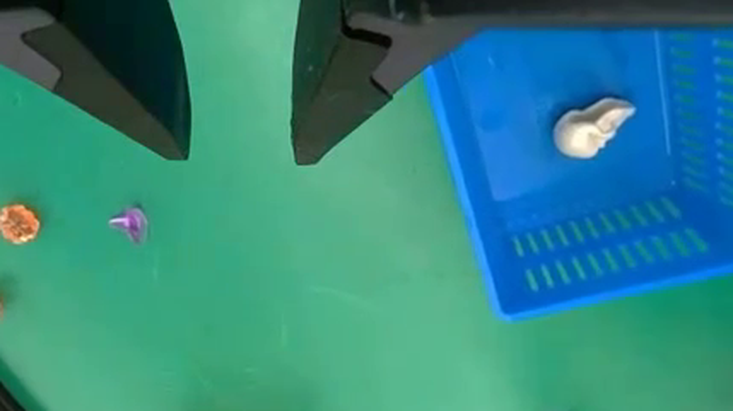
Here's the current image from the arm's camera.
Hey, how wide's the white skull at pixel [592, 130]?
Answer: 0.7 in
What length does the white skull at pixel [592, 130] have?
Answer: 1.3 in
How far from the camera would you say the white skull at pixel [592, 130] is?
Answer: 9.6 in
